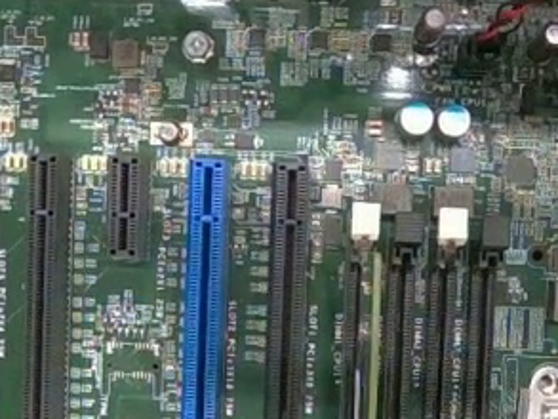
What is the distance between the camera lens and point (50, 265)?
19.2 centimetres

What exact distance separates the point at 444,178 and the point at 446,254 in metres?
0.023

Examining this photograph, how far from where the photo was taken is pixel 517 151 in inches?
7.43

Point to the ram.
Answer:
(370, 366)

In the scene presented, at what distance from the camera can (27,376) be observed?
189 mm

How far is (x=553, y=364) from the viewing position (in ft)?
0.605

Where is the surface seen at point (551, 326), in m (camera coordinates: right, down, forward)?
(0.069, 0.030, 0.186)

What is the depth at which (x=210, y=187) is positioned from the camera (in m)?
0.188

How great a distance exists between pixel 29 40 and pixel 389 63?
0.093 metres

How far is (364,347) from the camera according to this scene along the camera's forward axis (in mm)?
188

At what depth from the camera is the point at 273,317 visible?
0.620ft

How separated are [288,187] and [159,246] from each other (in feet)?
0.121

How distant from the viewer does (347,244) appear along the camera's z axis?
19.0 centimetres

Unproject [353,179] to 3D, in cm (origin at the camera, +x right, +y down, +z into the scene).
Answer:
(1.9, -0.7, 19.2)

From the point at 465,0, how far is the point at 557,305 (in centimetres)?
8.0
